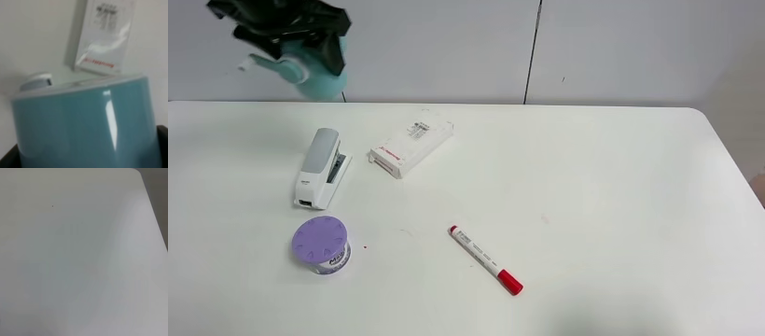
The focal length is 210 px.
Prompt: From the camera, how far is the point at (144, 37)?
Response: 37.9 centimetres

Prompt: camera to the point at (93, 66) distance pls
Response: 35.9 centimetres

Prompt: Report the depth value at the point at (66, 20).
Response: 38.1 centimetres

